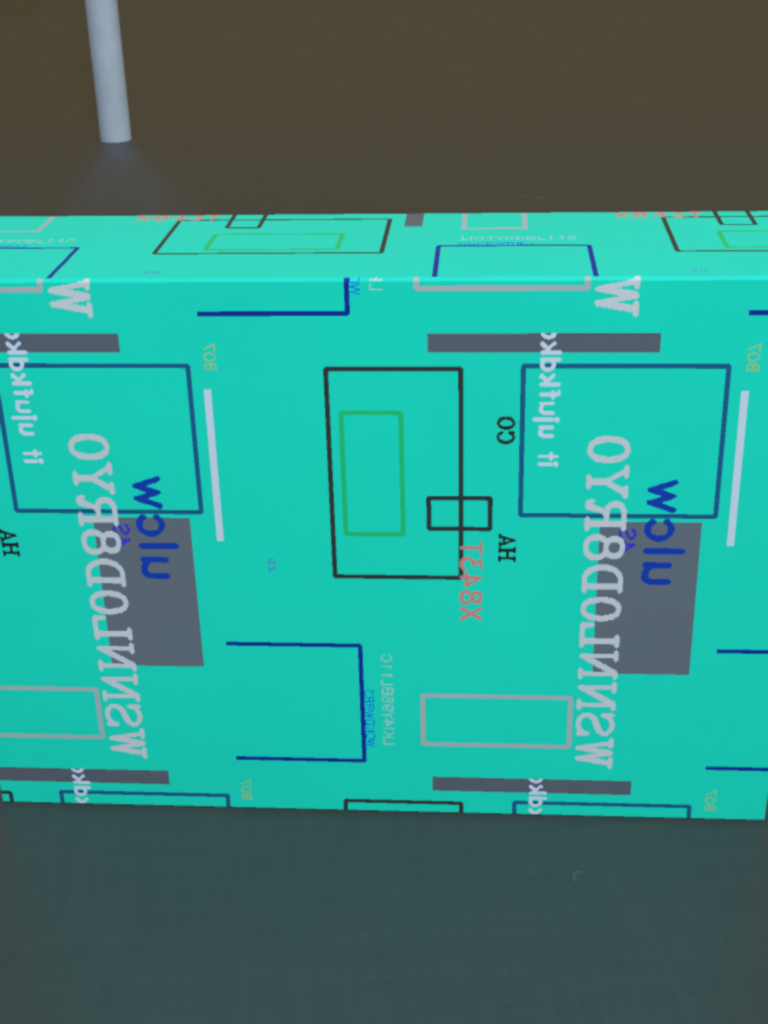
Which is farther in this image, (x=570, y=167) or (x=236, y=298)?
(x=570, y=167)

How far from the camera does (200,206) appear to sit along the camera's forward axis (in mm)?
1036

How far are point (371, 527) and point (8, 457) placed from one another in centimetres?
9.4

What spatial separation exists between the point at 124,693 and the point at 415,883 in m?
0.094

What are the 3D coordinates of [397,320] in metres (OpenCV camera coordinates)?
(0.003, -0.045, 0.330)

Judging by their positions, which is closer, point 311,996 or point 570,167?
point 311,996

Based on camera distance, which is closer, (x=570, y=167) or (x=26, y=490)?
(x=26, y=490)

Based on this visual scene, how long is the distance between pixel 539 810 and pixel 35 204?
2.616 feet

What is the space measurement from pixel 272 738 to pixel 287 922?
0.171 ft

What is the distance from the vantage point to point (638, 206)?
3.292 feet

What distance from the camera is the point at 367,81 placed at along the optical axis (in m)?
1.522

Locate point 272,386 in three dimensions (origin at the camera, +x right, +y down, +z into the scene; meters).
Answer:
(-0.027, -0.031, 0.340)

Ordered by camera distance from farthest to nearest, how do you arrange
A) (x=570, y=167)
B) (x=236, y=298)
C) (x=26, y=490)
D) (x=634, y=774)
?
(x=570, y=167), (x=634, y=774), (x=26, y=490), (x=236, y=298)

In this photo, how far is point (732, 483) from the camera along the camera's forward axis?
13.48 inches

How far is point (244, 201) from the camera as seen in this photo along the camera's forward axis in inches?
41.21

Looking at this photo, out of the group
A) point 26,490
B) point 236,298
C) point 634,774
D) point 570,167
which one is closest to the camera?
point 236,298

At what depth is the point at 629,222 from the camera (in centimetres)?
36.5

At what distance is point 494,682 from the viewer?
14.69 inches

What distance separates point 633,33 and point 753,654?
5.264ft

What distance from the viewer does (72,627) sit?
1.229ft

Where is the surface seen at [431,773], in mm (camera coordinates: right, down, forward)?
(13, 73, 388)

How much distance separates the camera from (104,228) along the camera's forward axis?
373 mm

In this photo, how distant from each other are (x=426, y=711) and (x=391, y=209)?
0.692 metres
